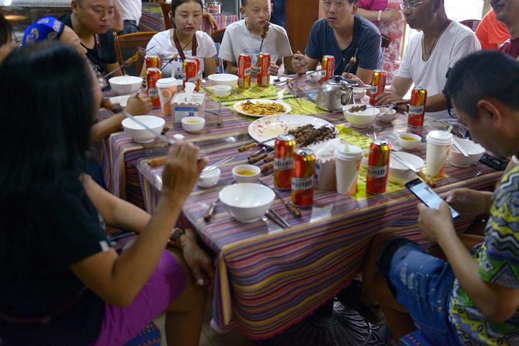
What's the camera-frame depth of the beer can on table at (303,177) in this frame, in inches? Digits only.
68.4
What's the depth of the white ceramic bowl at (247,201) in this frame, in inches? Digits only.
69.1
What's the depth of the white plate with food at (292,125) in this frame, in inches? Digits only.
91.3
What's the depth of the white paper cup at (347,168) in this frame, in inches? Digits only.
70.9
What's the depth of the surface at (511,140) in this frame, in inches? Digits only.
60.1
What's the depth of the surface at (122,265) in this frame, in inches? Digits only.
57.5
